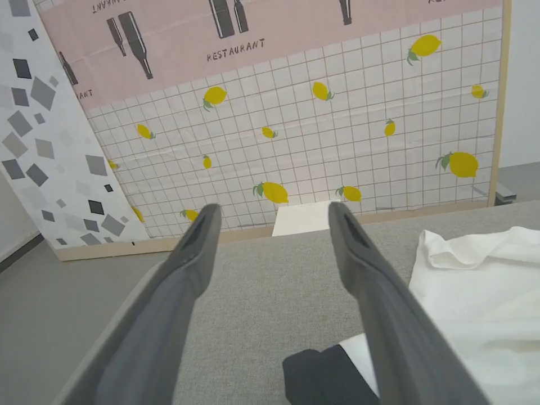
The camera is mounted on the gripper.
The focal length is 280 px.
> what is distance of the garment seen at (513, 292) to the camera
Approx. 267 mm
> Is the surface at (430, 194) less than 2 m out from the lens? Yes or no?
Yes
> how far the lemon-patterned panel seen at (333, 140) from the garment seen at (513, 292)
Approx. 671 mm
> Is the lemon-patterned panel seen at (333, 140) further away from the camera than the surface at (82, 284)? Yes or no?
No
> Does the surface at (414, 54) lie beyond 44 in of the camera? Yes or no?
No
